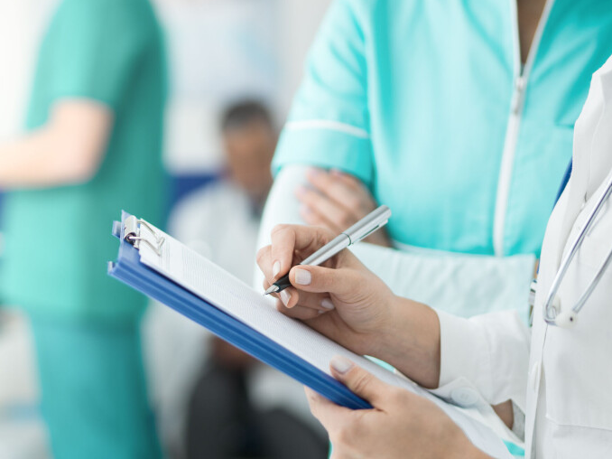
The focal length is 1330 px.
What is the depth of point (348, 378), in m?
1.091
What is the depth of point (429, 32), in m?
1.346
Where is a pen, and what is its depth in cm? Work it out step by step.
Location: (339, 244)
Edges: (264, 294), (389, 210)
Span in pixels = √((389 − 264)² + (294 − 210)²) = 151 px
True span ≈ 13.3 cm
Depth = focal length × true span / span in pixels = 1330 × 13.3 / 151 = 117.1 cm
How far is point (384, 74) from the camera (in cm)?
134.9
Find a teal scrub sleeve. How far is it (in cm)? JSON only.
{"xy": [332, 99], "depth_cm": 137.4}
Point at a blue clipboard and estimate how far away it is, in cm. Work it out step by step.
Location: (223, 323)
Edges: (118, 258), (364, 408)
Span in pixels = √((364 − 118)² + (408 − 258)²) = 288 px
True span ≈ 22.9 cm
Depth = focal length × true span / span in pixels = 1330 × 22.9 / 288 = 105.8 cm
